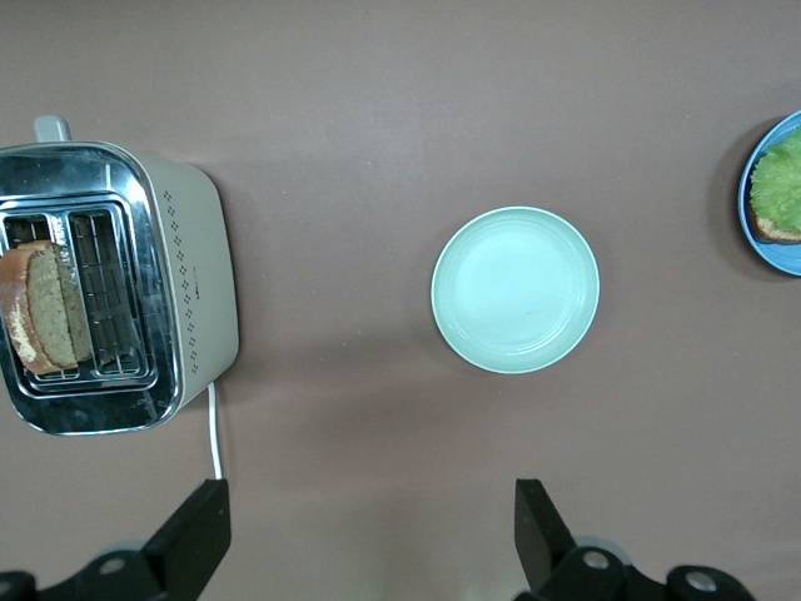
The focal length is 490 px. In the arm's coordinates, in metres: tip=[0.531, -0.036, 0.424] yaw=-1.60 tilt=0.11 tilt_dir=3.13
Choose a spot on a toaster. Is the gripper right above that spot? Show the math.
Toaster: pixel (134, 222)
Spot straight below the gripper: (395, 286)
Offset right in the image ≈ -0.208 m
Offset up in the image ≈ 0.088 m
Image right, in the arm's axes = (cos(yaw), sin(yaw)) = (cos(-1.60), sin(-1.60)) = (-0.029, -1.000)
Image up, in the arm's axes = (-sin(yaw), cos(yaw)) = (1.000, -0.029)
Move = offset right × image right + offset up × image up = -0.208 × (-0.029, -1.000) + 0.088 × (1.000, -0.029) = (0.094, 0.205) m
New position = tip + move = (0.531, -0.036) + (0.094, 0.205) = (0.625, 0.169) m
Distance to move = √(0.094² + 0.205²) = 0.226 m
Lined up (within 0.02 m)? 0.226 ≥ 0.02, so no
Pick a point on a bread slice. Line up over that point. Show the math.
Bread slice: pixel (40, 293)
Spot straight below the gripper: (395, 286)
Offset right in the image ≈ -0.270 m
Offset up in the image ≈ 0.036 m
Image right, in the arm's axes = (cos(yaw), sin(yaw)) = (cos(-1.60), sin(-1.60)) = (-0.029, -1.000)
Image up, in the arm's axes = (-sin(yaw), cos(yaw)) = (1.000, -0.029)
Move = offset right × image right + offset up × image up = -0.270 × (-0.029, -1.000) + 0.036 × (1.000, -0.029) = (0.044, 0.269) m
New position = tip + move = (0.531, -0.036) + (0.044, 0.269) = (0.575, 0.233) m
Distance to move = √(0.044² + 0.269²) = 0.273 m
Already lined up (within 0.02 m)? 0.273 ≥ 0.02, so no
